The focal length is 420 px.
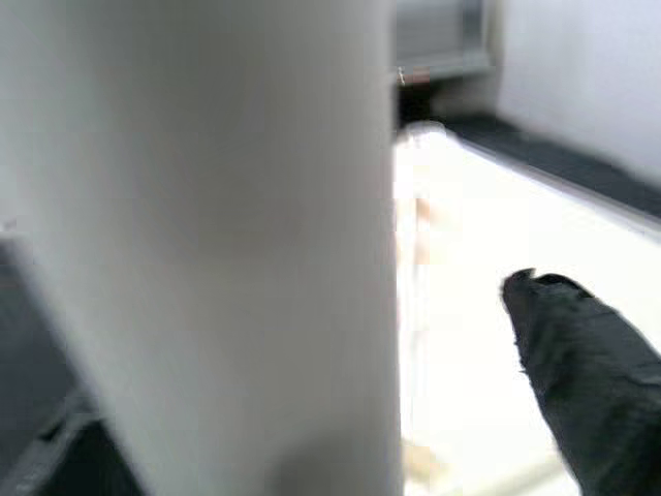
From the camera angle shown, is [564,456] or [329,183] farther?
[564,456]

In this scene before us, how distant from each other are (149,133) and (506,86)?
783 millimetres

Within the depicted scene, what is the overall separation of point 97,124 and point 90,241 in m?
0.013

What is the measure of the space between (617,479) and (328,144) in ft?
0.214

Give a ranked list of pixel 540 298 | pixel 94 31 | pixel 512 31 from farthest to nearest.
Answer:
1. pixel 512 31
2. pixel 540 298
3. pixel 94 31

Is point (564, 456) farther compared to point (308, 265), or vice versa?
point (564, 456)

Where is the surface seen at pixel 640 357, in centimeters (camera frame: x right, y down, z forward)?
(4.7, 1.7, 6.4)

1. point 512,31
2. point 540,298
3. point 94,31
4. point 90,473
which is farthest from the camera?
point 512,31

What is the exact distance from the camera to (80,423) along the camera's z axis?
5.8 cm

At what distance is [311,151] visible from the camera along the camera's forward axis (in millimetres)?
44

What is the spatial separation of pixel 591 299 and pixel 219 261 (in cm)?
7.0

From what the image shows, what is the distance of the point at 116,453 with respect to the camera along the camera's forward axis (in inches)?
2.47

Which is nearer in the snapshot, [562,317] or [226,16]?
[226,16]

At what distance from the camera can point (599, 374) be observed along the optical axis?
2.57 inches

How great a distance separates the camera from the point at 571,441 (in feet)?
0.232

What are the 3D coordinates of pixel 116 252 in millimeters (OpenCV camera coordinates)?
(-24, 1, 46)

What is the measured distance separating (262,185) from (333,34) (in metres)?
0.017

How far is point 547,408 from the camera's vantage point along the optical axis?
0.077 meters

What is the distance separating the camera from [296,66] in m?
0.041

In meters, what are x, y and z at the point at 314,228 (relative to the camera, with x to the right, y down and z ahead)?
(-0.002, -0.002, 0.048)

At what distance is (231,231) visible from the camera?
0.151 ft

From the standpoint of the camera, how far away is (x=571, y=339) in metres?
0.072
